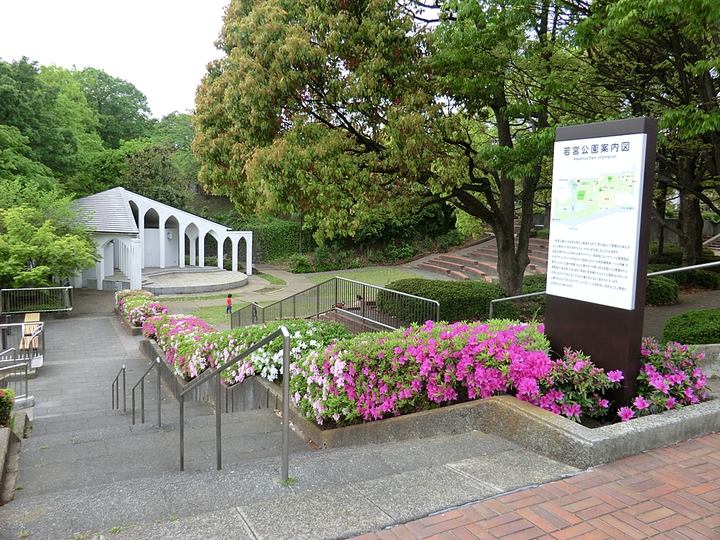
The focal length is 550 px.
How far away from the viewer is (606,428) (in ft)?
13.5

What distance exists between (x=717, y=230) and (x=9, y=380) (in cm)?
3682

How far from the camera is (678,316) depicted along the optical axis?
839cm

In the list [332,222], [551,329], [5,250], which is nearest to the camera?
[551,329]

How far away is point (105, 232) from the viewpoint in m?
23.6

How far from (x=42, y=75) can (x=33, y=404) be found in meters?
39.6

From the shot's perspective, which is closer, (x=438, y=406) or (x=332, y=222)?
(x=438, y=406)

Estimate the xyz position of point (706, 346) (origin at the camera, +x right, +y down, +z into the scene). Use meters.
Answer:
(3.93, 0.87, 6.18)

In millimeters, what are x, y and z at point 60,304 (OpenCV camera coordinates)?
(-10256, 1190, 18672)

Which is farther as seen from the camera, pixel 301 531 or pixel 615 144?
pixel 615 144

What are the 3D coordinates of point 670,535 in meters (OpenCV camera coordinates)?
(1.72, 1.47, 3.03)

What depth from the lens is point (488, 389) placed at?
4895 mm

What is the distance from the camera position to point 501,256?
13.3 meters

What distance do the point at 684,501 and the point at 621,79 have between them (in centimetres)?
950

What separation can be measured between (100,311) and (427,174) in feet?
46.5

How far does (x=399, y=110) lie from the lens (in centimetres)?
1030

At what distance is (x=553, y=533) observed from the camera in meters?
3.00

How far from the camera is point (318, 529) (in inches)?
118

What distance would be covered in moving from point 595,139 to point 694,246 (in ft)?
58.0

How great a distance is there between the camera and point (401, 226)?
34.4 meters

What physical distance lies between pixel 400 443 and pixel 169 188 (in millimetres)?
33661

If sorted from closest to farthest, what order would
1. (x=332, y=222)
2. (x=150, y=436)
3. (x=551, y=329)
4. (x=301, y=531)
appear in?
(x=301, y=531) < (x=551, y=329) < (x=150, y=436) < (x=332, y=222)

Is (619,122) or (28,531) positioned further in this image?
(619,122)
